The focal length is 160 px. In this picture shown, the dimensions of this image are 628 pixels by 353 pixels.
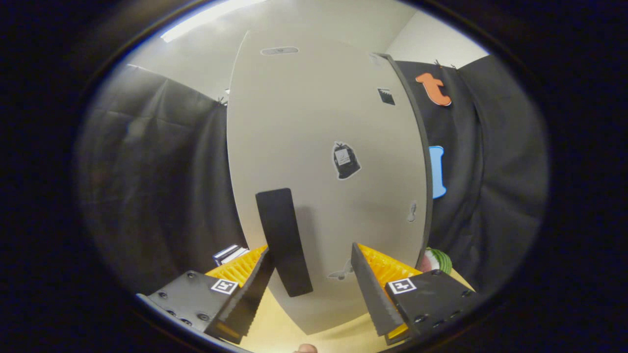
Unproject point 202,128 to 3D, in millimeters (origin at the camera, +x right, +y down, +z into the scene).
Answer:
(-638, -349, 677)

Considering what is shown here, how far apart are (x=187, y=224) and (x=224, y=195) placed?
29.9 centimetres

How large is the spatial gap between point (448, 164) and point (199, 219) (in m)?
1.366

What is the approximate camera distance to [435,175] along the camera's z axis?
2.354 feet

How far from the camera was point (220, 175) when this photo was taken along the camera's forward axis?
2.598 ft

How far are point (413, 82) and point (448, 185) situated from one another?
0.729 meters

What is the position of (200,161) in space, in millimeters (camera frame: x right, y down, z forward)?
(-612, -128, 677)

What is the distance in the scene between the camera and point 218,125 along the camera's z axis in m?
0.785

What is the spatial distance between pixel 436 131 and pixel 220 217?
1313 millimetres

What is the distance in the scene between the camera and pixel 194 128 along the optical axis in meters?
0.617

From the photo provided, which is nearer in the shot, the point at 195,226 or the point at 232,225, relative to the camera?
the point at 195,226

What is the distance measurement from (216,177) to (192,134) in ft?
1.025

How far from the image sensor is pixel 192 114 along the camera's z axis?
1.921 ft

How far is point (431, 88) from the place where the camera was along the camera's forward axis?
23.59 inches

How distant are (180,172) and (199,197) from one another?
0.182 m

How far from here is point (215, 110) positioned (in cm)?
75.2

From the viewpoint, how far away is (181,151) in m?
0.557

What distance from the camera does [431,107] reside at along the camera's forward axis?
0.645 metres

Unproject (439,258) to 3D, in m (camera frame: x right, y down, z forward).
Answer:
(0.496, 0.353, 0.436)

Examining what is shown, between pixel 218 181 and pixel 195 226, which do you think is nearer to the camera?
pixel 195 226
